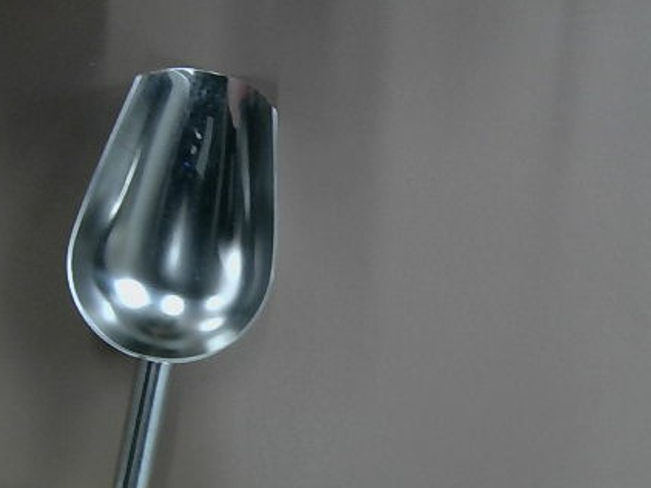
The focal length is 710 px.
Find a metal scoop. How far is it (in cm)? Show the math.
Location: (175, 227)
Endpoints: (68, 267), (240, 336)
Span in pixels = √((240 - 68)² + (336 - 267)²) = 185 px
Real span ≈ 8.9 cm
Depth = focal length × real span / span in pixels = 710 × 8.9 / 185 = 34.2 cm
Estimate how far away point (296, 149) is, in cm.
38.2
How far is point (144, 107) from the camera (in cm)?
35.3
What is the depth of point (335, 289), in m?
0.40
